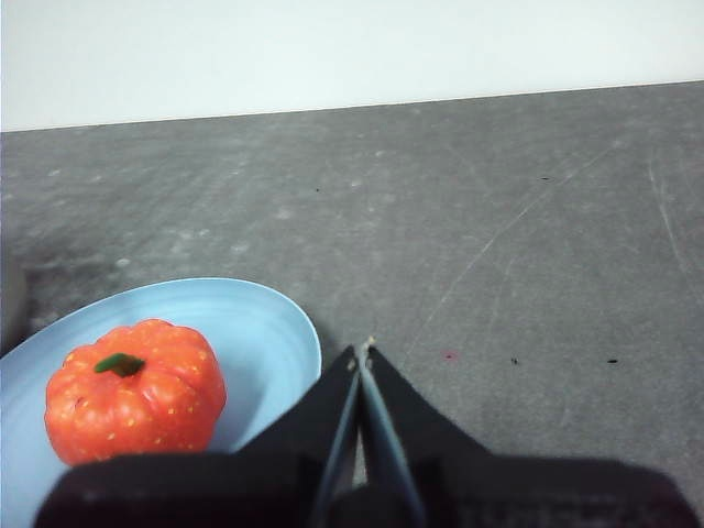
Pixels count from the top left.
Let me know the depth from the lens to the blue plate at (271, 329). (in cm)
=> 32.2 cm
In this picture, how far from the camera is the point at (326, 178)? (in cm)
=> 53.7 cm
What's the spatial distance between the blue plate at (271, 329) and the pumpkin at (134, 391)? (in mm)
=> 111 mm
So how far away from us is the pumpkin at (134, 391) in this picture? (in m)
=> 0.219 m
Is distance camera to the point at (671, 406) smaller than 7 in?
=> Nope
